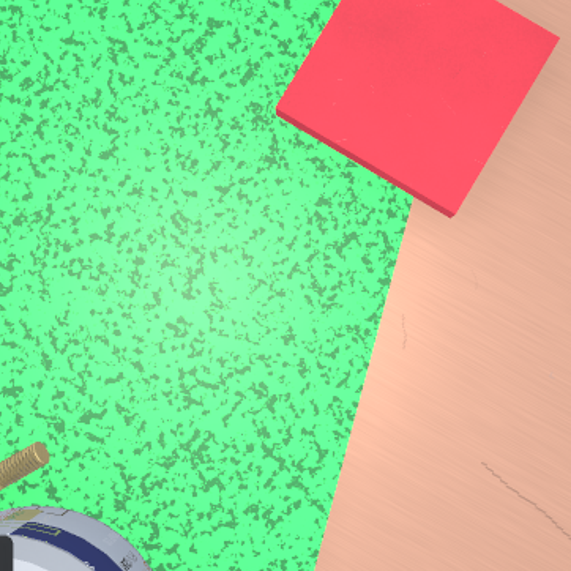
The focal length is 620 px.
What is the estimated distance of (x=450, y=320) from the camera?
0.653 ft

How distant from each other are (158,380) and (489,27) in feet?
0.51

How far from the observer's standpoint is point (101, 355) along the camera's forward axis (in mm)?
202

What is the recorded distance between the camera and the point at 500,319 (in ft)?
0.65

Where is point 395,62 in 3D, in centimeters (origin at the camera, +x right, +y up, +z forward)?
(3.5, 7.1, 19.6)

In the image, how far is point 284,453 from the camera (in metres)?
0.20

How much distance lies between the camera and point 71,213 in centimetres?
20.6

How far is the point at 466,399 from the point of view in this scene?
0.20 meters

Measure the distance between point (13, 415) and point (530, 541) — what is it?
0.562 feet

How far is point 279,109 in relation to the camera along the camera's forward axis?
7.76 inches

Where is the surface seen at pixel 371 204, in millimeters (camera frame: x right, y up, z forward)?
(28, 27, 201)

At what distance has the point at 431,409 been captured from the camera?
198 millimetres

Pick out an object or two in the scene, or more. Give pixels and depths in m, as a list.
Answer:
- tile (417, 76): 0.196 m
